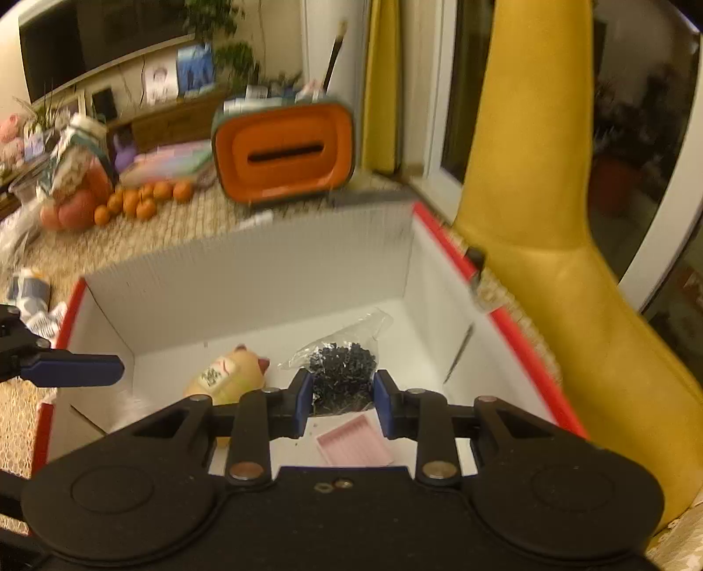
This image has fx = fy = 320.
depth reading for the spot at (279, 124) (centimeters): 35.8
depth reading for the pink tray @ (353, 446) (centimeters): 21.5
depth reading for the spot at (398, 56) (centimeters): 113.2
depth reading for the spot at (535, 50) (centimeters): 22.8
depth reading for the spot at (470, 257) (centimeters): 27.2
